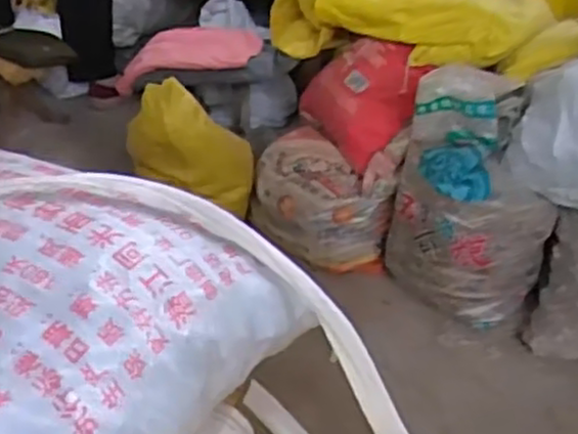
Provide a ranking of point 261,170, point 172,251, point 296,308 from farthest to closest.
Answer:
point 261,170, point 296,308, point 172,251

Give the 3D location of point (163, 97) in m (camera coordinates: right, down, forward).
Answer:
(-0.240, -0.228, 1.438)

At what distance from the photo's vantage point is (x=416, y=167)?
4.835 ft

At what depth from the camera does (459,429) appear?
147.8 cm

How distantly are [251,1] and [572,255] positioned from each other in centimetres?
132.2

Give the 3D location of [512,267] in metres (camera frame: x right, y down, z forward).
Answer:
(0.464, 0.105, 1.551)

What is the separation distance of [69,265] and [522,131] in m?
0.993

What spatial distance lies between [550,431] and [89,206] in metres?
1.091

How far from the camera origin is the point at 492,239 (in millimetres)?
1431

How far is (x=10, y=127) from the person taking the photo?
219.3 cm

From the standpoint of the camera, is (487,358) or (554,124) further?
(487,358)

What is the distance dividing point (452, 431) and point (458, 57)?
73.8 centimetres

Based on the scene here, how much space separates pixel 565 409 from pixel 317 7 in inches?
36.65

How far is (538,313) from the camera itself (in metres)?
1.484

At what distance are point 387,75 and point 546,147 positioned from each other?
15.22 inches

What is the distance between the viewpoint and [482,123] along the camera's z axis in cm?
135.6

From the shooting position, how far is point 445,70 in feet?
4.365

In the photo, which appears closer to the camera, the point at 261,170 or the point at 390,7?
the point at 390,7

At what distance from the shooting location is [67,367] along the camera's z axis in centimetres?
51.8

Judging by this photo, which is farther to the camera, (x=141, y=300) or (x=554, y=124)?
(x=554, y=124)

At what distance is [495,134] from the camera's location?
1.349 meters

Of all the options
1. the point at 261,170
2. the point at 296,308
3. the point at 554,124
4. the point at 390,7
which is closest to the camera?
the point at 296,308

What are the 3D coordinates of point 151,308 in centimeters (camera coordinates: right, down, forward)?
(-10.5, 7.0, 58.2)
